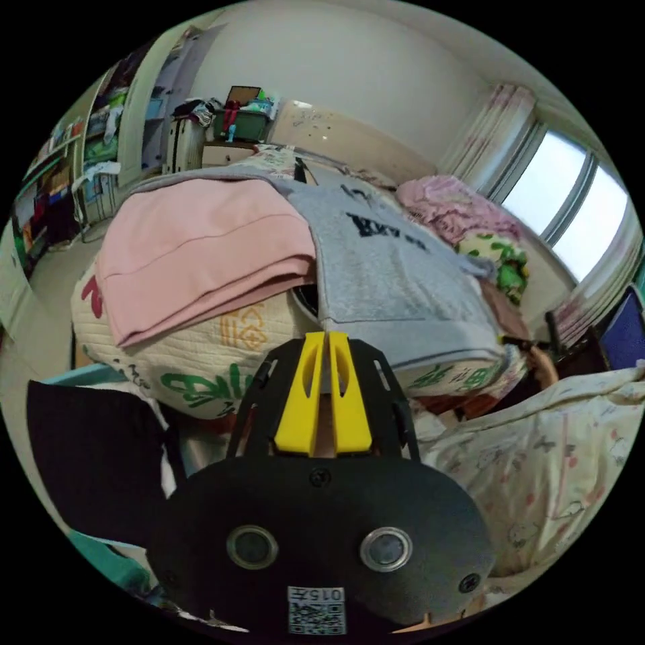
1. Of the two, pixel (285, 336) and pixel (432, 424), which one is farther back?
Looks like pixel (432, 424).
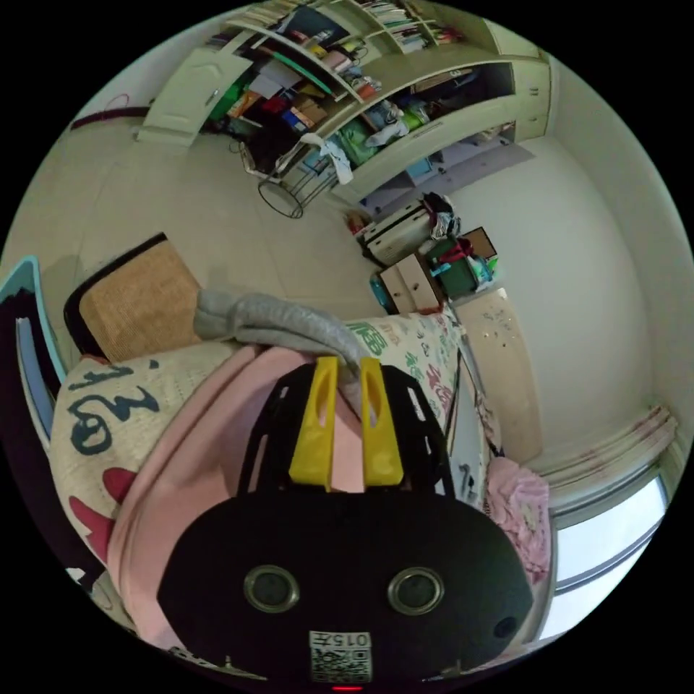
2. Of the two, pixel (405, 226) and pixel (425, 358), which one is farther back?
Looks like pixel (405, 226).
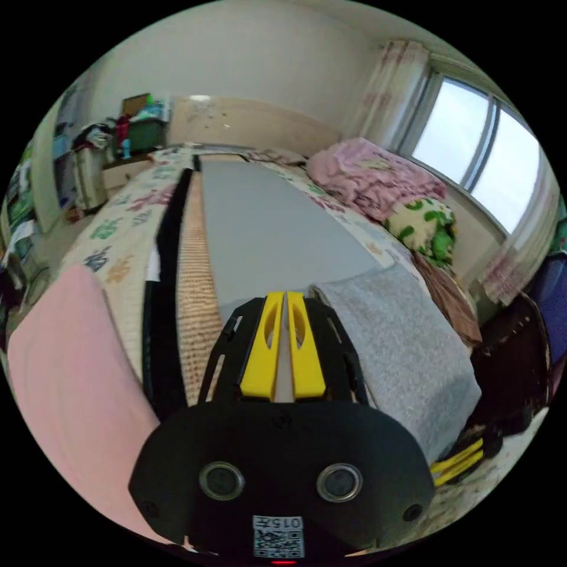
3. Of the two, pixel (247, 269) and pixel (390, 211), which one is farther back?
Looks like pixel (390, 211).
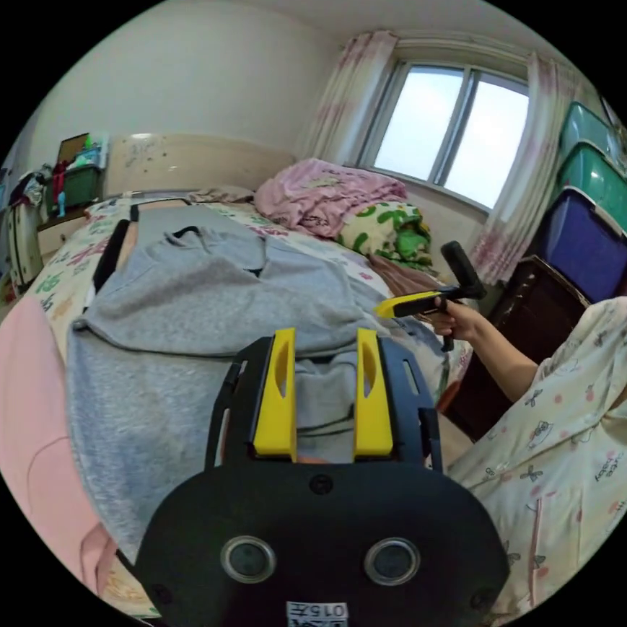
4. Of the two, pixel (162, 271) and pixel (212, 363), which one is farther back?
Looks like pixel (162, 271).
